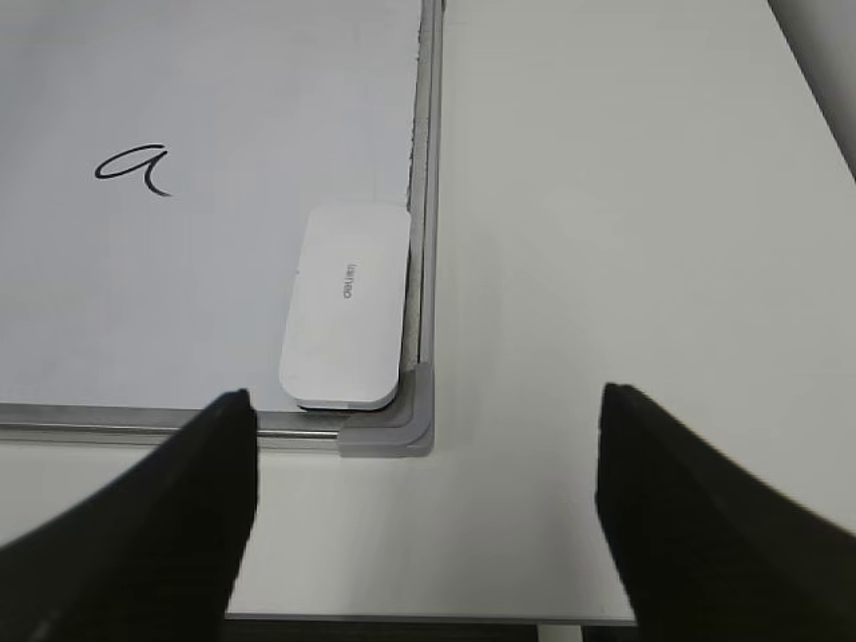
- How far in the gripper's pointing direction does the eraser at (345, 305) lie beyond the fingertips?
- 229 millimetres.
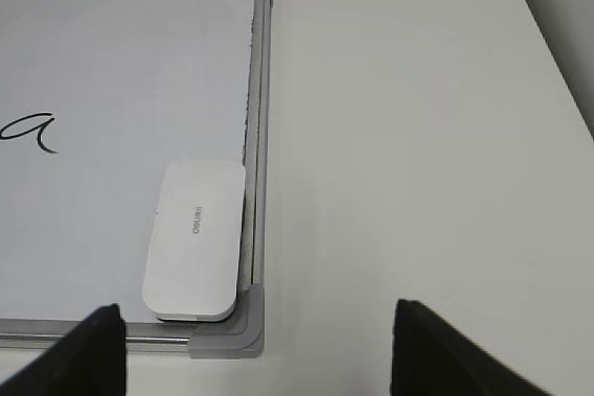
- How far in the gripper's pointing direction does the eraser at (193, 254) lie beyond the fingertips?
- 207 millimetres.
